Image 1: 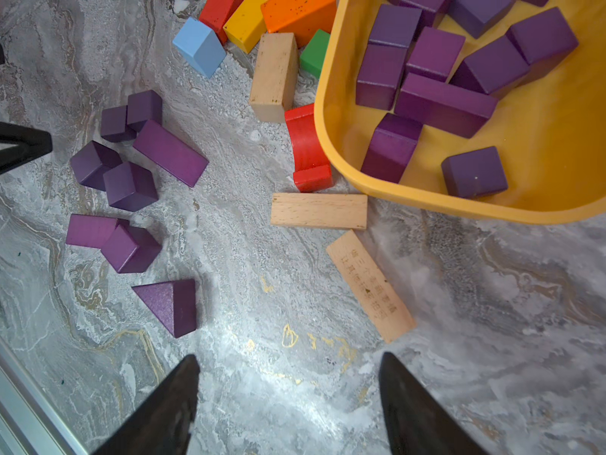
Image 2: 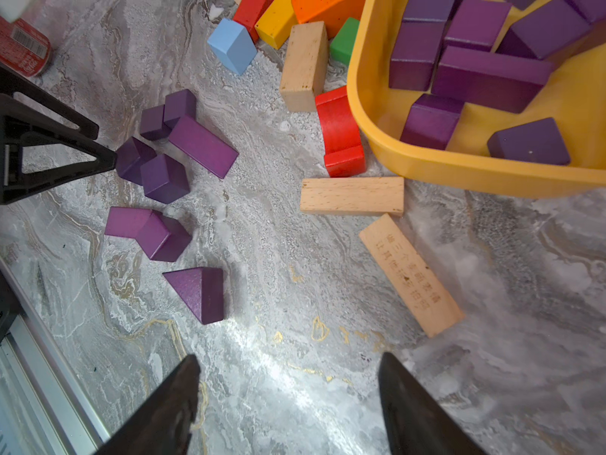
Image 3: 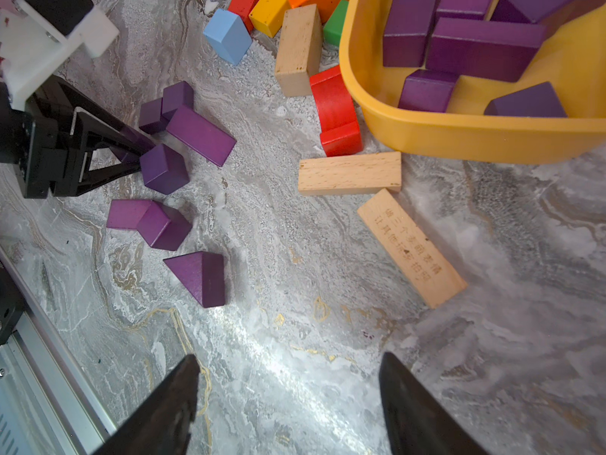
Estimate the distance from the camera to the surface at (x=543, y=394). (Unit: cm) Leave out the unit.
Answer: 15.3
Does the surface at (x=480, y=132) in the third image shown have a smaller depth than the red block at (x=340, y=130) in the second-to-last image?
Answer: Yes.
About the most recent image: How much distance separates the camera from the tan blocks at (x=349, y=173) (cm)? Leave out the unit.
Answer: 19.1
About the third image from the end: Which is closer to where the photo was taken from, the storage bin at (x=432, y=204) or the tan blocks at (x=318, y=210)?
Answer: storage bin
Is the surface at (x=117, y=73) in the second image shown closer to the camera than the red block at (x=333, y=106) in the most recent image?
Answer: No.
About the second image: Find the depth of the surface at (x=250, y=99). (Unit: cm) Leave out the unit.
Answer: 25.1
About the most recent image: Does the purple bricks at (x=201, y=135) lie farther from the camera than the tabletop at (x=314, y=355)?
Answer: Yes.
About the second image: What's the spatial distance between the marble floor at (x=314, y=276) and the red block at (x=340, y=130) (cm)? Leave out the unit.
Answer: 11.0
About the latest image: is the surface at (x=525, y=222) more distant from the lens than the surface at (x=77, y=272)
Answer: No.
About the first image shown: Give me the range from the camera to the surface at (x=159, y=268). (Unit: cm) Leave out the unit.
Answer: 23.3
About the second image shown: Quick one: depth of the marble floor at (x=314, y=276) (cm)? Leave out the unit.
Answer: 20.4
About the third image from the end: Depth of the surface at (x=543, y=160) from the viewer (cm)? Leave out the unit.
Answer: 18.7
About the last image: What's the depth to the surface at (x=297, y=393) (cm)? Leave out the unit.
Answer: 18.8
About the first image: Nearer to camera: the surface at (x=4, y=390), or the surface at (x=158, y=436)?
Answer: surface at (x=158, y=436)
